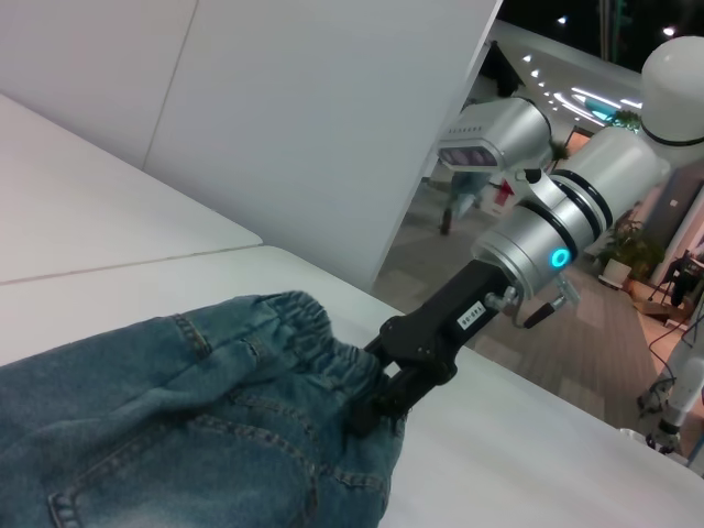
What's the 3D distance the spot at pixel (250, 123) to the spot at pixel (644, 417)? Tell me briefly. Estimated: 2.406 metres.
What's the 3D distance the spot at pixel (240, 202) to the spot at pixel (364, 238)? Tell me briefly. Estimated: 0.183 metres.
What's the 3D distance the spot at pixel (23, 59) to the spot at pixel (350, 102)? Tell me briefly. Estimated: 0.515 metres.
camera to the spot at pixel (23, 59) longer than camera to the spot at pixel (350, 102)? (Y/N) Y
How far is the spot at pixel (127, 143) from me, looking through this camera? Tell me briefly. Somewhere near 0.964 metres.
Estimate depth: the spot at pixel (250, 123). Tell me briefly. It's about 0.896 metres away.
